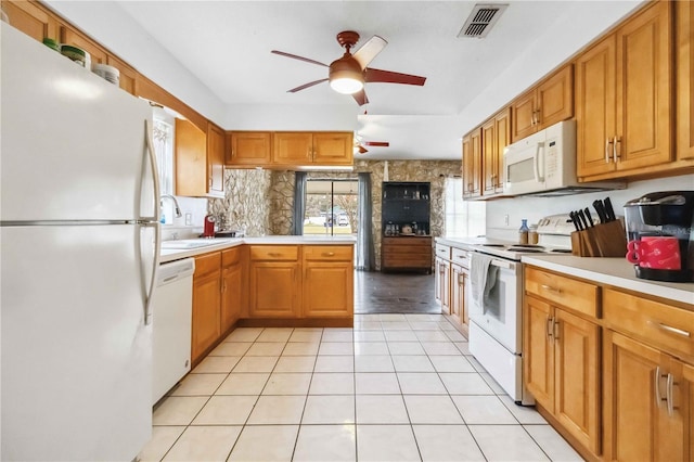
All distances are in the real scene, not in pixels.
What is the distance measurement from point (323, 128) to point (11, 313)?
126 inches

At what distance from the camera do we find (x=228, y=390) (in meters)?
2.09

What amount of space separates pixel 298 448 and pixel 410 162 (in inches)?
263

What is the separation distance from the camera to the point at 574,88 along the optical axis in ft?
6.72

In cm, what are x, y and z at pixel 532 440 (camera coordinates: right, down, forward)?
(95, 107, 164)

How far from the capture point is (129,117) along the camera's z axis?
1305 millimetres

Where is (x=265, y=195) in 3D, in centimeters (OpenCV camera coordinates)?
(-170, -73, 664)

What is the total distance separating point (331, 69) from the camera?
7.42 ft

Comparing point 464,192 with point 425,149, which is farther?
point 425,149

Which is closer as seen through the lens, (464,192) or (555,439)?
(555,439)

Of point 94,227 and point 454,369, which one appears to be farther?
point 454,369

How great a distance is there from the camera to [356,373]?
2342mm

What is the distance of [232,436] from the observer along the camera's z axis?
65.1 inches

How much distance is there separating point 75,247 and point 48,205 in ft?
0.53

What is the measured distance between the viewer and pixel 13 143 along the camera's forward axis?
2.81ft

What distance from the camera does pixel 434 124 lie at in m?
4.65

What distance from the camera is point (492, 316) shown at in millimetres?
2273

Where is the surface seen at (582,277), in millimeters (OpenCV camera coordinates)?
(1066, 208, 1446)

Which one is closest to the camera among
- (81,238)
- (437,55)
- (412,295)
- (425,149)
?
(81,238)

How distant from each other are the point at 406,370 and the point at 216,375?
54.7 inches

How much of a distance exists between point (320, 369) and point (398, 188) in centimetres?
573

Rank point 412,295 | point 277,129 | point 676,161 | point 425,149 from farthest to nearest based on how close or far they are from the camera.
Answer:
point 425,149 > point 412,295 > point 277,129 > point 676,161

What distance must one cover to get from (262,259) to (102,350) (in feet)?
7.16
